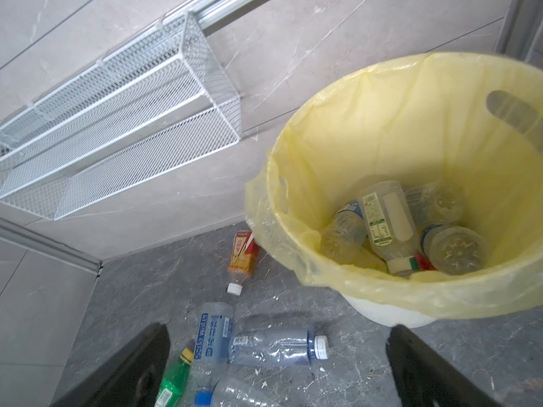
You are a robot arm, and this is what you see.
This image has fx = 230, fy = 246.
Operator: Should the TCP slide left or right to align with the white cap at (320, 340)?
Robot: It's right for the white cap at (320, 340).
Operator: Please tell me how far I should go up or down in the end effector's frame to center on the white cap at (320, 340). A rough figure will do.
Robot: It's 28 centimeters down in the gripper's frame.
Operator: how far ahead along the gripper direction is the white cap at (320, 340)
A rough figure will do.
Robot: It's 18 centimeters.
